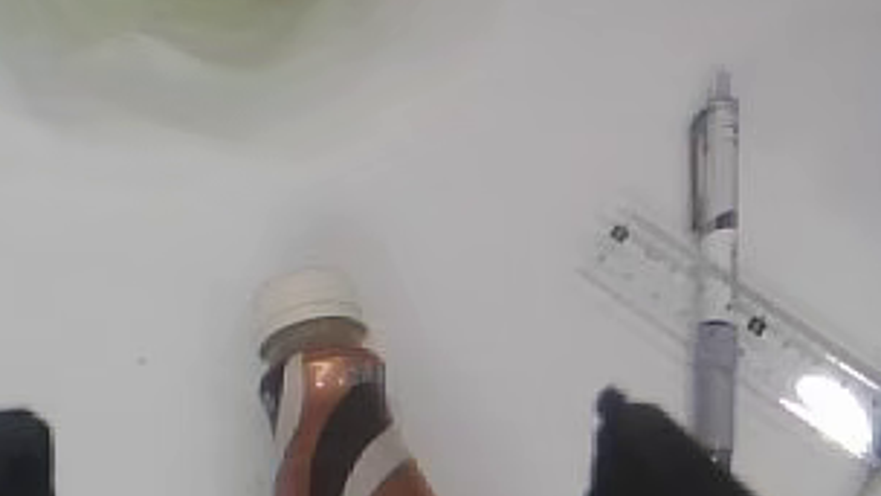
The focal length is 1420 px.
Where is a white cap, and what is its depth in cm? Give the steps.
Position in the image: (314, 294)
Endpoints: (255, 312), (354, 291)
Apparent span = sqrt((354 - 255)**2 + (312 - 291)**2) = 101 px
Real span ~ 3.0 cm
Depth = focal length * real span / apparent span = 1420 * 3.0 / 101 = 42.2 cm
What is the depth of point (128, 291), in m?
0.455
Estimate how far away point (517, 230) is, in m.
0.468
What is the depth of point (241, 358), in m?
0.445
